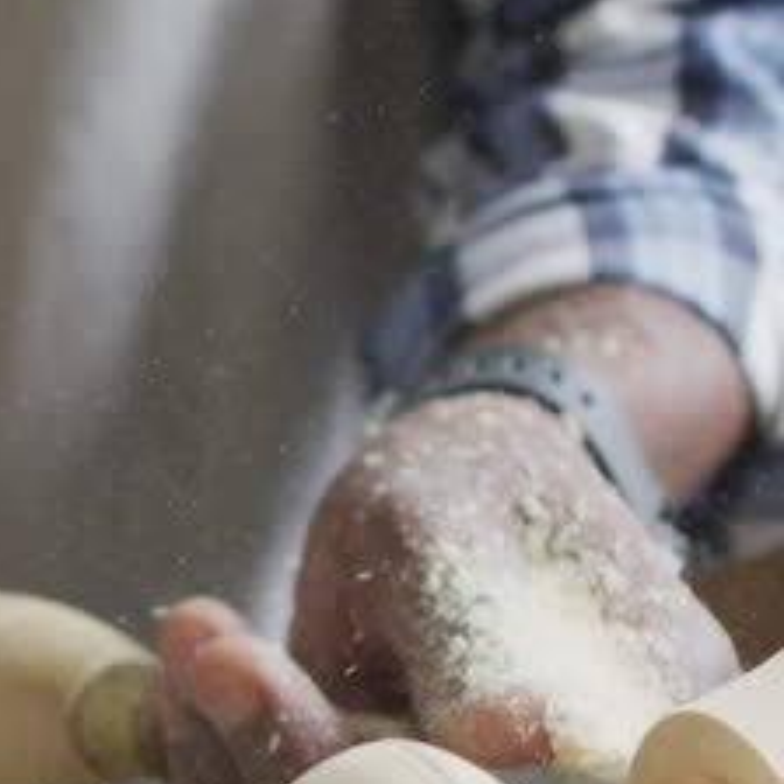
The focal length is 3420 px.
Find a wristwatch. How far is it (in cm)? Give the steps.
Position in the image: (572, 404)
Edges: (463, 351), (680, 537)
Span in pixels = √((680 − 463)² + (537 − 351)²) = 286 px
Real span ≈ 6.5 cm
Depth = focal length × real span ÷ span in pixels = 3420 × 6.5 ÷ 286 = 77.7 cm
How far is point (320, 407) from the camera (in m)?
0.789
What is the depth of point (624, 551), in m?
0.696
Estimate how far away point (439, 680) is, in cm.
66.0
